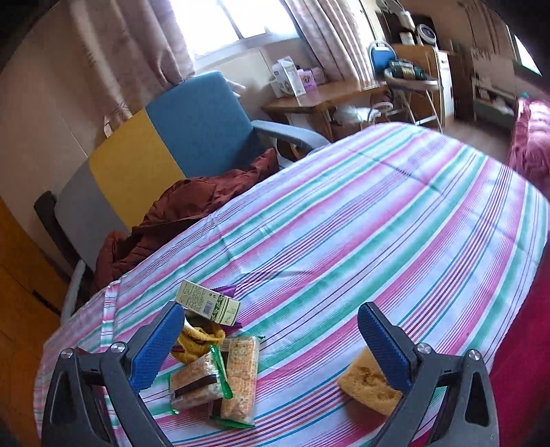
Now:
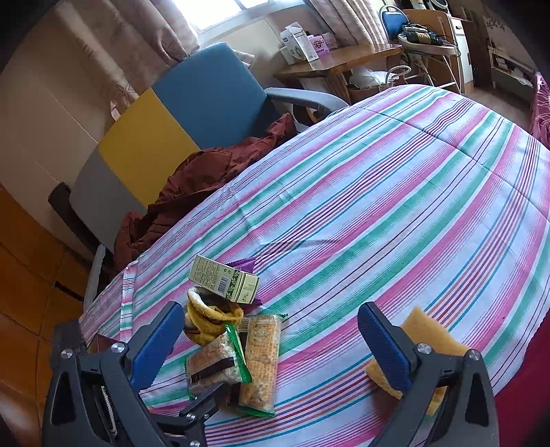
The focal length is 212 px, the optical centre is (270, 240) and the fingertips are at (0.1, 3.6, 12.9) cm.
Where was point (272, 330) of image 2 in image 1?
[251, 349]
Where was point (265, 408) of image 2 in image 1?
[246, 420]
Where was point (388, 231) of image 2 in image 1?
[357, 264]
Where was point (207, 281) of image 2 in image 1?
[193, 303]
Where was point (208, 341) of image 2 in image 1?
[192, 359]
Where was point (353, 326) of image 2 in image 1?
[325, 346]
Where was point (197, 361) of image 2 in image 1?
[181, 378]
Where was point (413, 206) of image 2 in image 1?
[381, 240]
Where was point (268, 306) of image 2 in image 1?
[247, 329]
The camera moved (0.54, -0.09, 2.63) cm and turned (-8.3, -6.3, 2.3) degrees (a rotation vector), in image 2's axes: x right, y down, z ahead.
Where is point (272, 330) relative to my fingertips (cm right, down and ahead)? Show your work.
Match in image 1: (251, 349)
Lens distortion: too large to triangulate
Depth ≈ 19.2 cm
Right of the camera ≈ 0.2 cm
Down from the camera ≈ 8.7 cm
Offset = (right, down, depth) − fingertips = (0.2, 8.7, 19.2) − (0.1, 3.6, 12.9) = (0.1, 5.1, 6.3) cm
Between the fingers? no
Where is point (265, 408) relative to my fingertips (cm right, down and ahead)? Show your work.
Match in image 1: (246, 420)
Lens distortion: too large to triangulate
Depth ≈ 14.9 cm
Right of the camera ≈ -0.4 cm
Down from the camera ≈ 15.4 cm
Offset = (right, down, depth) − fingertips = (-0.4, 15.4, 14.9) − (0.1, 3.6, 12.9) = (-0.5, 11.8, 2.0) cm
Between the fingers? no
